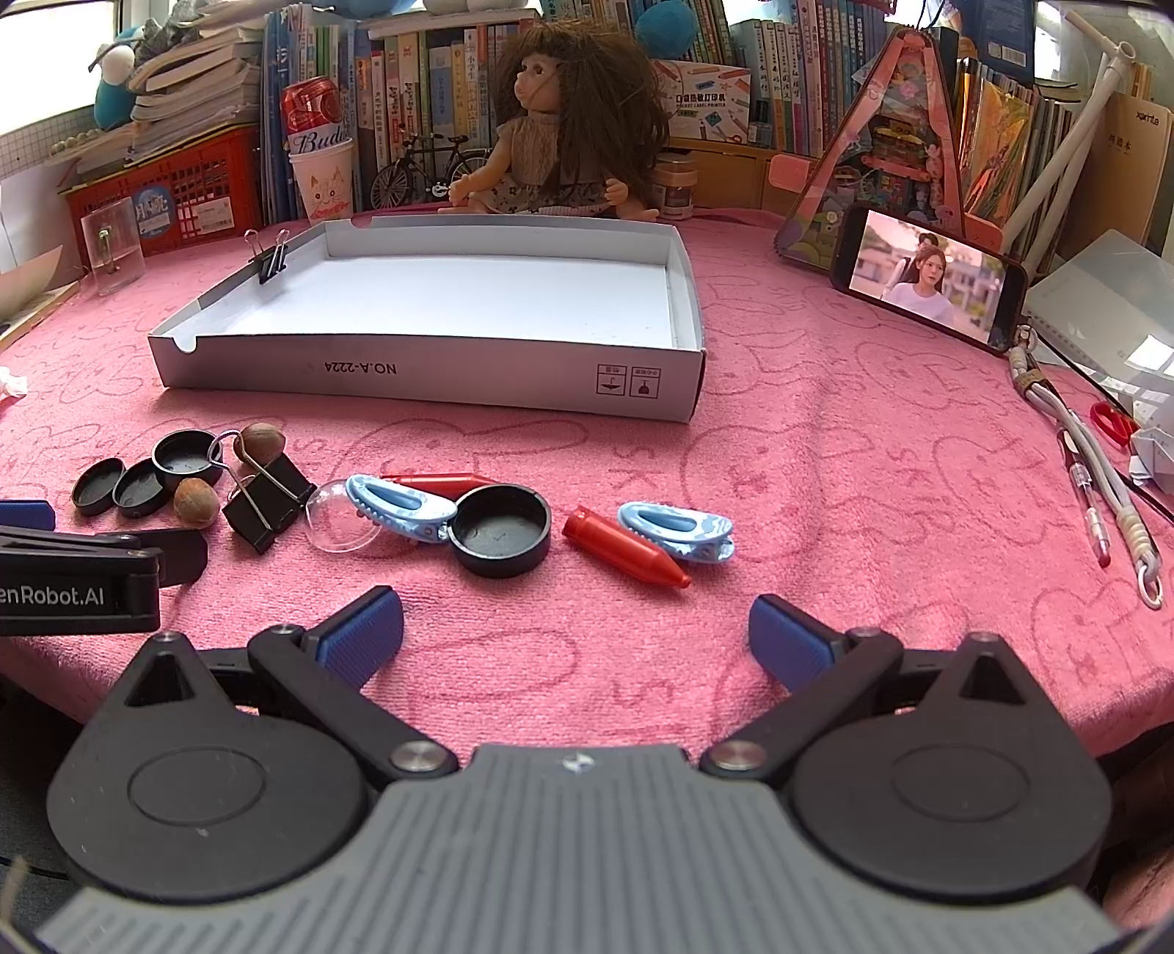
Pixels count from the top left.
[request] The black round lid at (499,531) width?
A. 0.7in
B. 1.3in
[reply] B. 1.3in
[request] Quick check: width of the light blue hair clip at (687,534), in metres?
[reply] 0.016m
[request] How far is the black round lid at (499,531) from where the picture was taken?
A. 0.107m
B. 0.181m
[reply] B. 0.181m
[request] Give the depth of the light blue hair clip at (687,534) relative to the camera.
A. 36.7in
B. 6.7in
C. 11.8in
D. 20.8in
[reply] B. 6.7in
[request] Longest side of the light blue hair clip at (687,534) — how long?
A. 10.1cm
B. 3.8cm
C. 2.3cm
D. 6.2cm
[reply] B. 3.8cm
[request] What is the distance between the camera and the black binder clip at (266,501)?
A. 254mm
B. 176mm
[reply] B. 176mm
